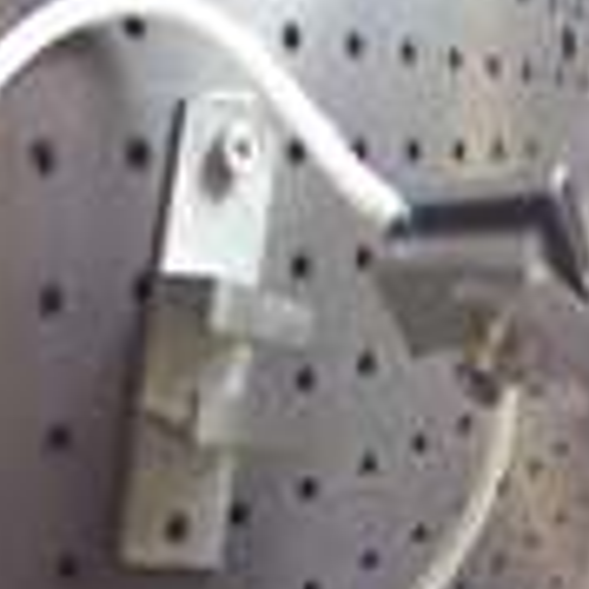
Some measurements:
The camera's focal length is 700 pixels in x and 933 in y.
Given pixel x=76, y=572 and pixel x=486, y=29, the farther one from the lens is pixel x=486, y=29.
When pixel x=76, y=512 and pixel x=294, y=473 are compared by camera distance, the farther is pixel x=294, y=473.
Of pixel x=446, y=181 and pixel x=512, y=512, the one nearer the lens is pixel x=446, y=181.
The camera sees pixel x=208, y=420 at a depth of 0.14 m.
